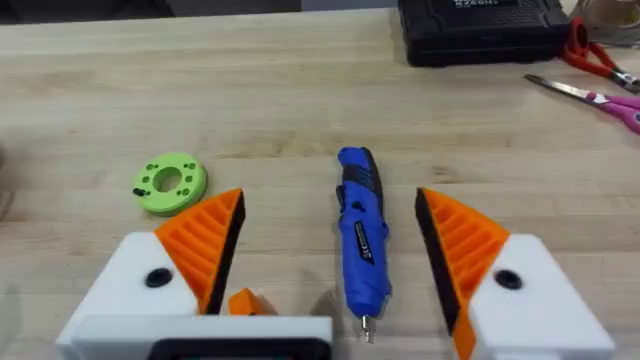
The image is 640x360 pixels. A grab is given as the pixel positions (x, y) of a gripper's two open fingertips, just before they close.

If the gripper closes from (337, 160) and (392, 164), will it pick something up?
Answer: No

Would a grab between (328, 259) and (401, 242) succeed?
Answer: Yes

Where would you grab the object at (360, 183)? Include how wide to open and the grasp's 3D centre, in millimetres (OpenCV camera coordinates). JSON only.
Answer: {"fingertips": [[330, 236], [396, 231]], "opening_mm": 76, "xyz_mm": [45, 69, 425]}

